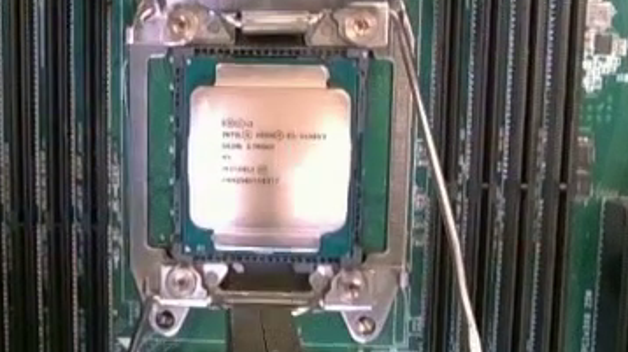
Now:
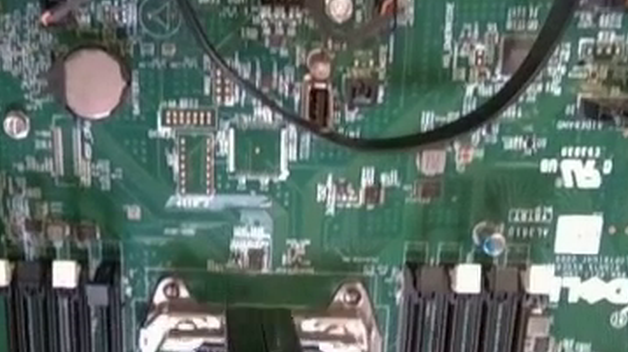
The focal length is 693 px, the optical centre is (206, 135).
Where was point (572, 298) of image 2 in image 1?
out of view
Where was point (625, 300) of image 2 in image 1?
out of view
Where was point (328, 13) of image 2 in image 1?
out of view
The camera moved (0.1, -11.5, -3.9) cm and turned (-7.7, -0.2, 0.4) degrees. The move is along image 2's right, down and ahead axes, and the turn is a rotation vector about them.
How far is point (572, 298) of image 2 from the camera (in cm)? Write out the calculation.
Match in image 1: out of view, so can't triangulate
Estimated depth ≈ 21.0 cm
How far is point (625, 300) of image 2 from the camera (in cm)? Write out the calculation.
Match in image 1: out of view, so can't triangulate
Estimated depth ≈ 20.9 cm
